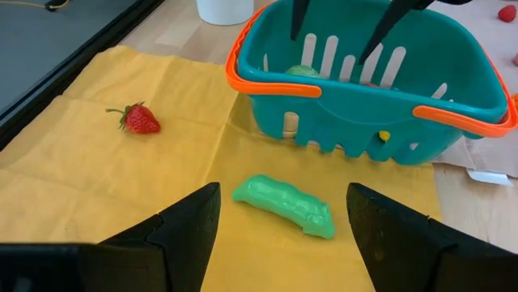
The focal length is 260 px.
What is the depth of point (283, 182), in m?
0.225
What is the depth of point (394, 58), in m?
0.306
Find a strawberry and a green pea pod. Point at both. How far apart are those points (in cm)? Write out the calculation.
Strawberry: at (139, 121), depth ≈ 26.9 cm
Green pea pod: at (283, 205), depth ≈ 21.3 cm
Difference in the image plane ≈ 16.2 cm
Depth difference = 26.9 − 21.3 = 5.6 cm
Distance = √(difference in the image plane² + depth difference²) = √(16.2² + 5.6²) = 17.1 cm
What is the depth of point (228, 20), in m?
0.427
